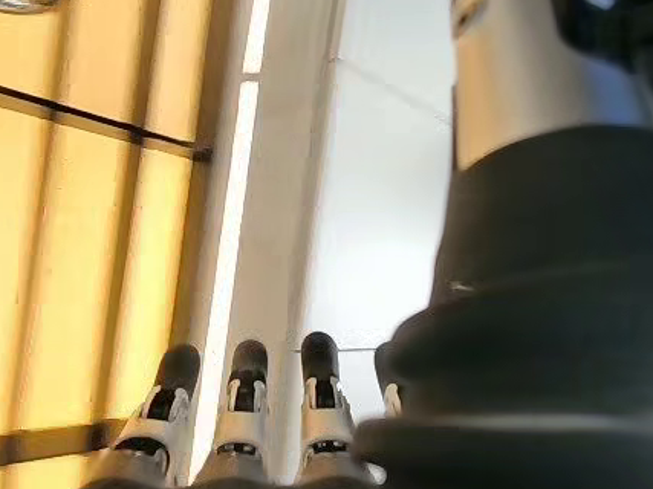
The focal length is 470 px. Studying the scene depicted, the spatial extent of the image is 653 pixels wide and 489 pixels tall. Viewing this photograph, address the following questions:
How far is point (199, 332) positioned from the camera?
0.904 metres

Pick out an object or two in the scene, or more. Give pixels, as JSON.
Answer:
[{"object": "white countertop", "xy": [393, 155]}, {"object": "curved steel faucet", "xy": [23, 3]}]

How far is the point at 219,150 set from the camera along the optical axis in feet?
2.942

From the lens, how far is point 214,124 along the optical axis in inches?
36.36

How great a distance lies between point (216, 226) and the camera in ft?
2.906
